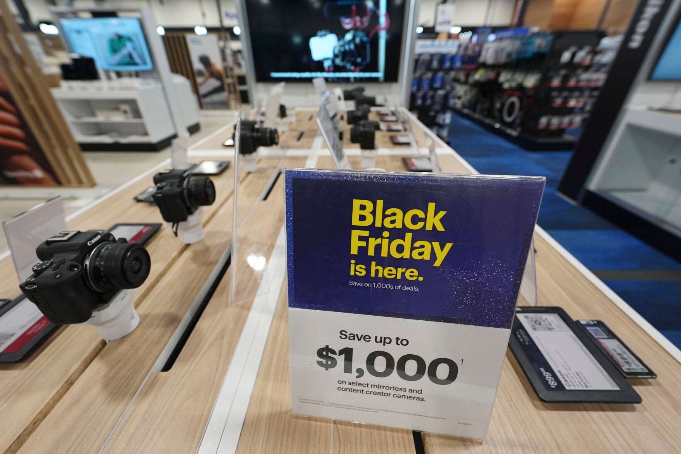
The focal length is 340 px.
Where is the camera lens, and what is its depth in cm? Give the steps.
Position in the image: (117, 266)
Endpoints: (86, 272), (150, 260)
Size in the image = √((150 − 86)² + (272 − 260)²) = 65 px
Actual size ≈ 6.7 cm
Distance = focal length × actual size ÷ size in the image = 340 × 6.7 ÷ 65 = 35.0 cm
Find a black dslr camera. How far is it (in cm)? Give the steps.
Position in the image: (83, 274)
Endpoints: (24, 295), (146, 251)
Size in the image = √((146 − 24)² + (295 − 251)²) = 130 px
Actual size ≈ 12.9 cm
Distance = focal length × actual size ÷ size in the image = 340 × 12.9 ÷ 130 = 33.7 cm
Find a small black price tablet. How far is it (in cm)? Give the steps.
Position in the image: (564, 360)
Endpoints: (514, 320), (639, 402)
Size in the image = √((639 − 514)² + (402 − 320)²) = 149 px
Actual size ≈ 16.3 cm
Distance = focal length × actual size ÷ size in the image = 340 × 16.3 ÷ 149 = 37.2 cm
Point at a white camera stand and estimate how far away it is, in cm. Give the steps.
Position in the image: (116, 317)
Endpoints: (97, 333), (134, 294)
Size in the image = √((134 − 97)² + (333 − 294)²) = 54 px
Actual size ≈ 6.3 cm
Distance = focal length × actual size ÷ size in the image = 340 × 6.3 ÷ 54 = 39.7 cm
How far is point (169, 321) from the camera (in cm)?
43.2
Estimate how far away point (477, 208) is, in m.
0.246
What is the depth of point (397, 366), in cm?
30.4
